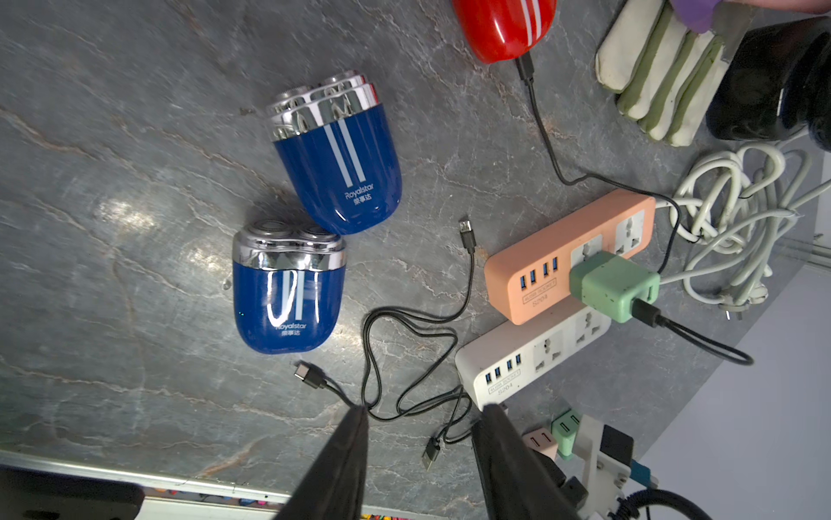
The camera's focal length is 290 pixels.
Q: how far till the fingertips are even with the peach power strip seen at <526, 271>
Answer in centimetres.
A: 12.7 cm.
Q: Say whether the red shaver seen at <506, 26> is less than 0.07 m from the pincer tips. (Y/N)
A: N.
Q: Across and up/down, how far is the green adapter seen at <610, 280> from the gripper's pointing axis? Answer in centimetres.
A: Right by 14.0 cm, down by 2.3 cm.
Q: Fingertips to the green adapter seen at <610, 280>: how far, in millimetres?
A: 186 mm.
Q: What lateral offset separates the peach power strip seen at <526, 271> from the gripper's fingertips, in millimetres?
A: Right by 80 mm.
